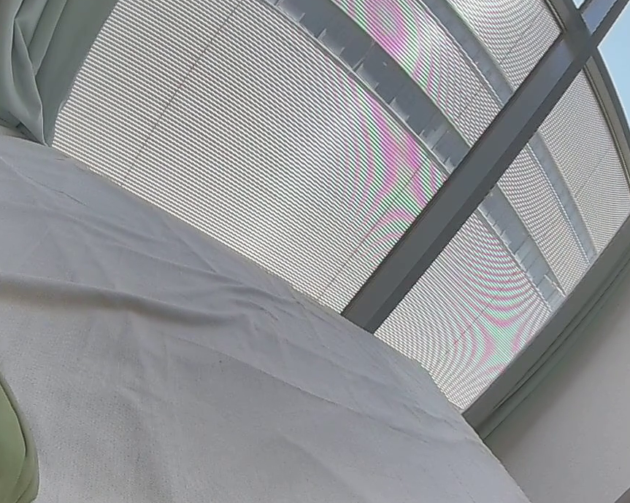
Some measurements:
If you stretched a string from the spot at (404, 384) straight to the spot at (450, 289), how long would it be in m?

0.637

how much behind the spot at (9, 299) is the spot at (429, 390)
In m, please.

0.997

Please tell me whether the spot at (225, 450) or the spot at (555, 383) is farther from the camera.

spot at (555, 383)

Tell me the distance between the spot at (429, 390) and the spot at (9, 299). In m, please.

1.312

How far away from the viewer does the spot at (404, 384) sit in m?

1.081

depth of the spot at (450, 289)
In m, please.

1.589

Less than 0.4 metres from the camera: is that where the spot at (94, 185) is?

no

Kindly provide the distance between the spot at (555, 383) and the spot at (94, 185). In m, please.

2.175

